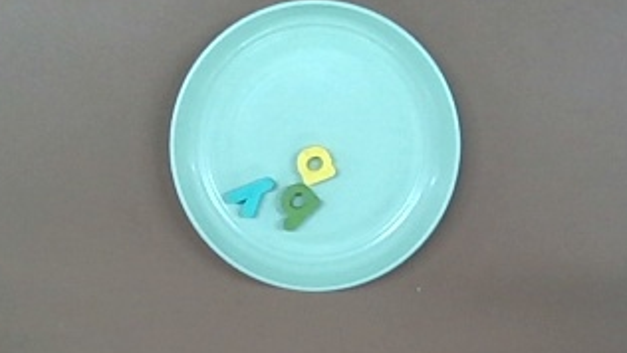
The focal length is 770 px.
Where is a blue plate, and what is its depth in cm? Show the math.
Position in the image: (304, 74)
Edge pixels: (315, 0), (315, 290)
Size in the image = 290 - 0 = 290 px
Physical size ~ 19.8 cm
Depth = focal length * physical size / size in the image = 770 * 19.8 / 290 = 52.6 cm
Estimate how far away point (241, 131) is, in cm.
54.0
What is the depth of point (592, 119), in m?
0.55
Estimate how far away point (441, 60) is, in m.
0.54
